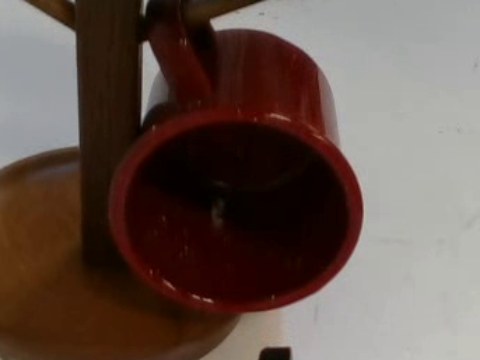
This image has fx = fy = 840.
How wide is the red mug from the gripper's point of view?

83 millimeters

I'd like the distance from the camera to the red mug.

411 millimeters

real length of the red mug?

122 millimeters

